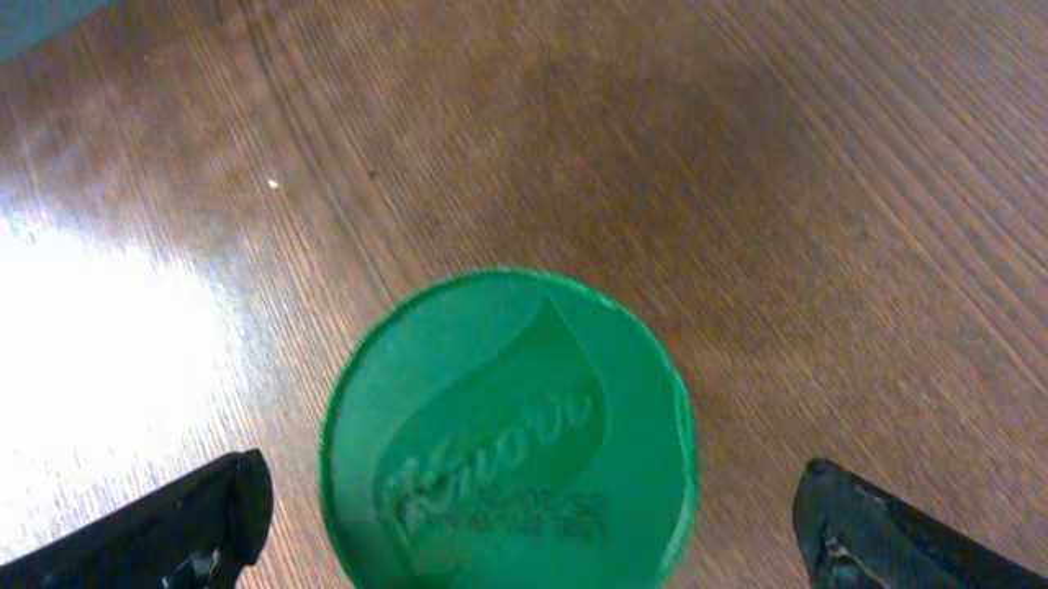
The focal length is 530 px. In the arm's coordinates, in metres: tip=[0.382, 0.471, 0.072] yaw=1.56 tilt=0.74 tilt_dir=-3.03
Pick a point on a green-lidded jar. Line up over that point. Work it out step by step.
Green-lidded jar: pixel (511, 449)
Where the gripper would land: (518, 487)
Gap right in the image ≈ 0.000 m
Gap up in the image ≈ 0.007 m
Image right, in the arm's axes = (cos(yaw), sin(yaw)) = (cos(1.56), sin(1.56)) = (0.011, 1.000)
Image up, in the arm's axes = (-sin(yaw), cos(yaw)) = (-1.000, 0.011)
Move = gap right · image right + gap up · image up = 0.000 · (0.011, 1.000) + 0.007 · (-1.000, 0.011) = (-0.007, 0.000) m
Goal = tip + move = (0.382, 0.471) + (-0.007, 0.000) = (0.375, 0.471) m
Distance to move = √((-0.007)² + 0.000²) = 0.007 m
Lined up to begin with (within 0.02 m)? 0.007 < 0.02, so yes
